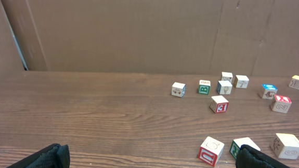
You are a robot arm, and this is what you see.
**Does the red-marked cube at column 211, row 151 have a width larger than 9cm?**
No.

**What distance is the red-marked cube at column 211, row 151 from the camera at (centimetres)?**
27.1cm.

